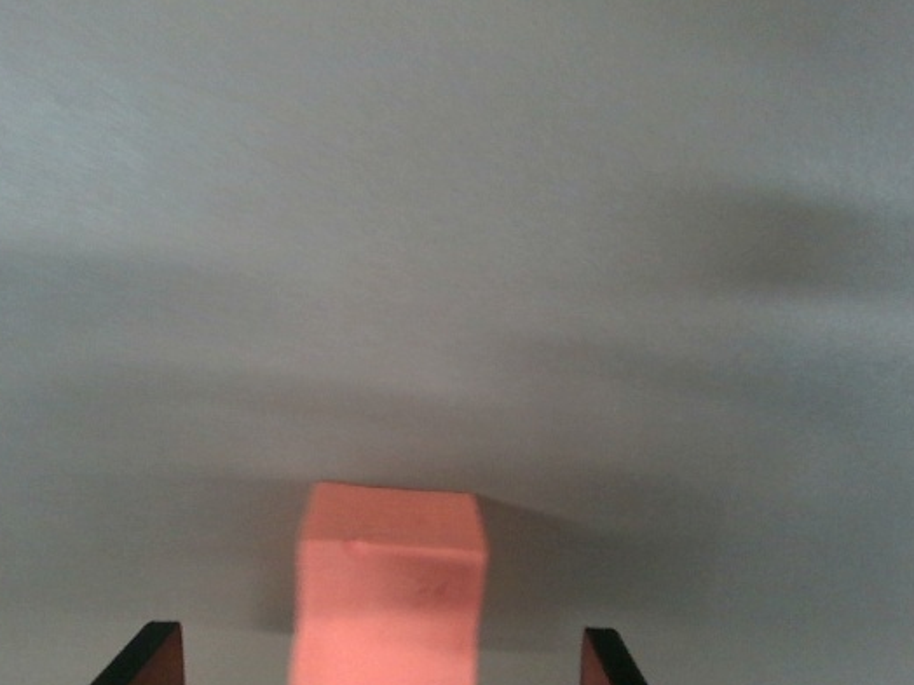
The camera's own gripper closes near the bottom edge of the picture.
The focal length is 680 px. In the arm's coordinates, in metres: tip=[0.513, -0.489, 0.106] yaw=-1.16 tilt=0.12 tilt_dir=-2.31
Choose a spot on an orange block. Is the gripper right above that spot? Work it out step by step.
Orange block: at (388, 598)
Where the gripper would land: (385, 567)
Offset right in the picture ≈ 0.001 m
Offset up in the picture ≈ -0.011 m
Picture right, in the arm's axes = (cos(yaw), sin(yaw)) = (cos(-1.16), sin(-1.16)) = (0.399, -0.917)
Picture up, in the arm's axes = (-sin(yaw), cos(yaw)) = (0.917, 0.399)
Move = offset right × picture right + offset up × picture up = 0.001 × (0.399, -0.917) + (-0.011) × (0.917, 0.399) = (-0.010, -0.005) m
Goal = tip + move = (0.513, -0.489) + (-0.010, -0.005) = (0.503, -0.494) m
Distance to move = √((-0.010)² + (-0.005)²) = 0.011 m
Lined up (within 0.02 m)? 0.011 < 0.02, so yes
